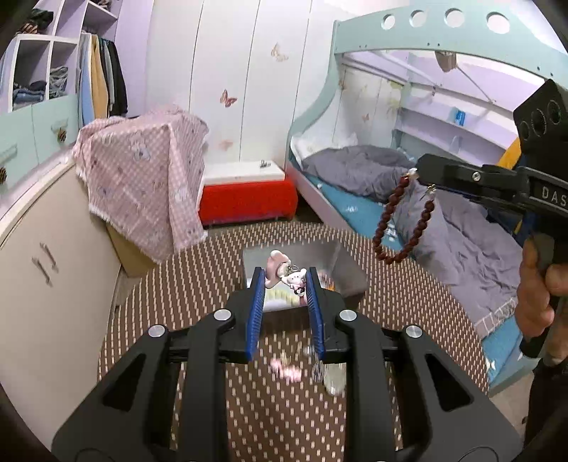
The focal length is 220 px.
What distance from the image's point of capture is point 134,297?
0.247 m

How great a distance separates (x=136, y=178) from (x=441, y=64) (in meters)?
1.520

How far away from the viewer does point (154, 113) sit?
1.013 meters

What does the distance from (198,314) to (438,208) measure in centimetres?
102.5

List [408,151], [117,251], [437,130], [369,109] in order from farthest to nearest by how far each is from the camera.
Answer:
[408,151] → [369,109] → [437,130] → [117,251]

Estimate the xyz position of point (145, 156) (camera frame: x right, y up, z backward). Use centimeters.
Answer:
(-57.1, 26.0, -73.9)

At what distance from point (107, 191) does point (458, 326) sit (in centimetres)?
122.7

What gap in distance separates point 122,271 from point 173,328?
1143 millimetres

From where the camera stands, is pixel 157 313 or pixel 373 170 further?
pixel 373 170

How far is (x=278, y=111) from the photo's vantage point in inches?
59.81

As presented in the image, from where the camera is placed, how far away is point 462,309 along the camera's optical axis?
0.912ft

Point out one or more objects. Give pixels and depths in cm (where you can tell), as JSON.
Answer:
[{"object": "pink charm keychain", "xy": [288, 276], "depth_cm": 12.4}, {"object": "grey box", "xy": [350, 274], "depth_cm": 26.7}, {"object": "dark red bead bracelet", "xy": [403, 227]}]

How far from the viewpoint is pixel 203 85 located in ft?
4.037

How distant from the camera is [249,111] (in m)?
1.452

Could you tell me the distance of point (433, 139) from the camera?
4.908 ft

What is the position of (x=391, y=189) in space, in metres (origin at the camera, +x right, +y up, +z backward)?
(0.595, 0.169, -1.117)

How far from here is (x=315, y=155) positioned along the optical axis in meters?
1.491

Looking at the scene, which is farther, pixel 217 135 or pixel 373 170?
pixel 217 135
